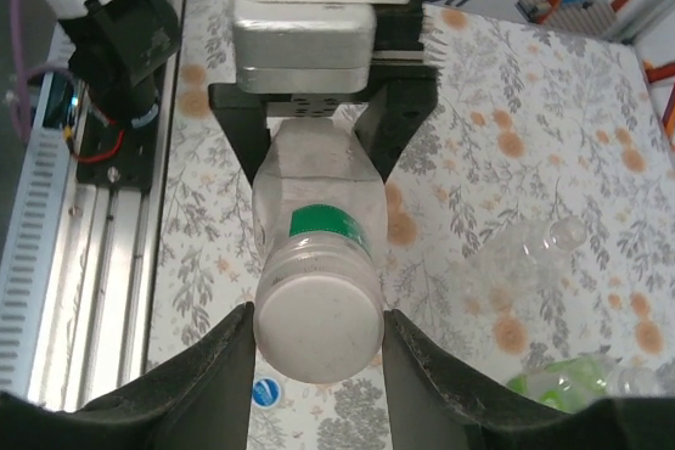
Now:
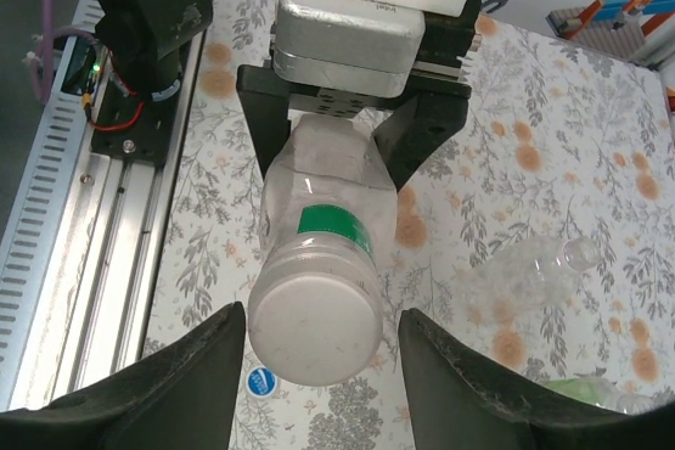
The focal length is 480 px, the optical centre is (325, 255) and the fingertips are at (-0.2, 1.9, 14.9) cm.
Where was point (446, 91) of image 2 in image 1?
[414, 76]
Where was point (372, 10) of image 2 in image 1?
[321, 11]
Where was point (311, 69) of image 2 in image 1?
[273, 78]
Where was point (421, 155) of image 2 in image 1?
[401, 141]
